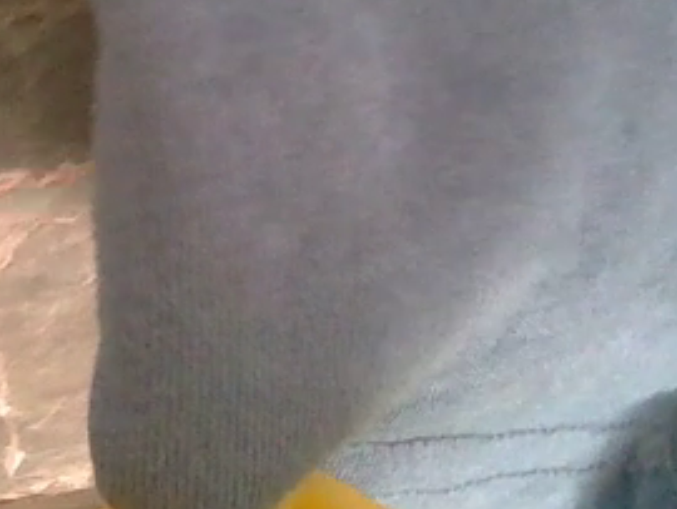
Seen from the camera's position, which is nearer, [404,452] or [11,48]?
[11,48]

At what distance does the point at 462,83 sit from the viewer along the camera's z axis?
0.441 feet

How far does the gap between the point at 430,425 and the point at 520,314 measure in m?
0.025

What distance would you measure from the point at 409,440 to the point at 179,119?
8.6cm

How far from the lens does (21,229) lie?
0.409 ft

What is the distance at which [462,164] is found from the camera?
13.8 centimetres

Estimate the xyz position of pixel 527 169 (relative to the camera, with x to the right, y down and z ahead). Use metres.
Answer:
(0.027, -0.013, 0.147)

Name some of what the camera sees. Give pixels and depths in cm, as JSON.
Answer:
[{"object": "cloth", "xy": [417, 58], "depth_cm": 12.8}]

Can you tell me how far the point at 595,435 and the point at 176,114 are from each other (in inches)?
4.78

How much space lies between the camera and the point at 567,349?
0.172 meters

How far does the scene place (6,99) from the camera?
0.368 feet

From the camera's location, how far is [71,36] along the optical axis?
0.111m

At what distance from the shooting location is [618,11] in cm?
14.5

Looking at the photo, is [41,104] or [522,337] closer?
[41,104]

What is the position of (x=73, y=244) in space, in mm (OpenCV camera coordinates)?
(-36, -1, 130)

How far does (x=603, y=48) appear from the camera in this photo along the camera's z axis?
0.147 meters

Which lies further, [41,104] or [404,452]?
[404,452]
